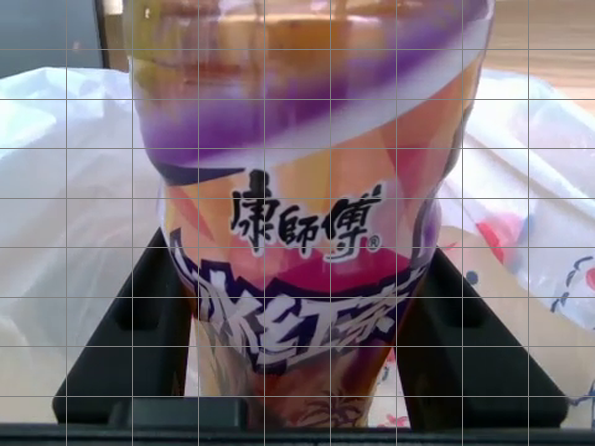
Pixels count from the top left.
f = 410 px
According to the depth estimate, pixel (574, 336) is 18.1 cm from the camera.
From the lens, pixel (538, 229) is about 19.2 cm away.
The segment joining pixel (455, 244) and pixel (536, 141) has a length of 5.7 cm.
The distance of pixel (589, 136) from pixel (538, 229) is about 4.4 cm.
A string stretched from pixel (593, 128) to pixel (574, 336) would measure 8.9 cm.
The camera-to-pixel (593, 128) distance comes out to 18.5 cm.
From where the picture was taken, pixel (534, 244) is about 19.2 cm away.
